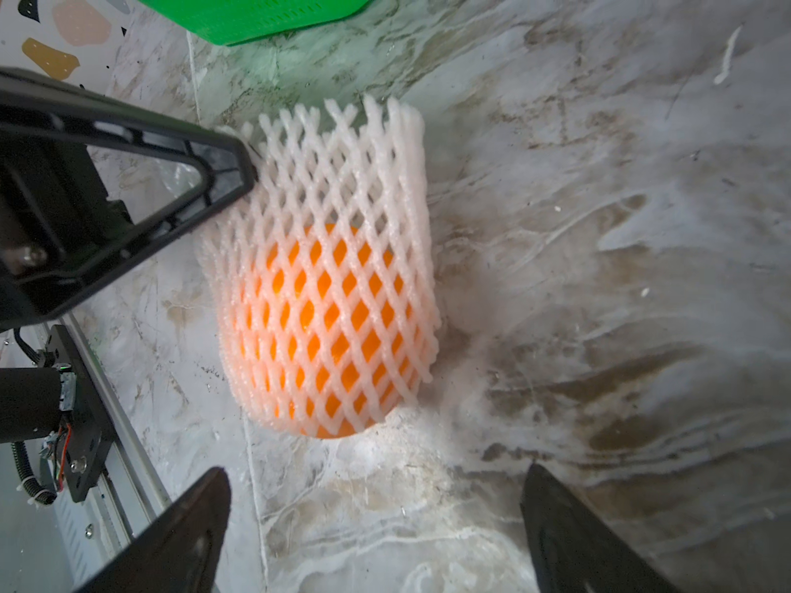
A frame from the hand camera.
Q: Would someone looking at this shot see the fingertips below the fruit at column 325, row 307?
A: yes
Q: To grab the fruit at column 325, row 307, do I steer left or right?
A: left
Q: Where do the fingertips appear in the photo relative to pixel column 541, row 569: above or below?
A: above
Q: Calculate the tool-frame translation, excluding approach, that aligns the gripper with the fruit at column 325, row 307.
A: left 0.7 in, then up 1.4 in
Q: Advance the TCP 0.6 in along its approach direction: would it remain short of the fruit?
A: yes
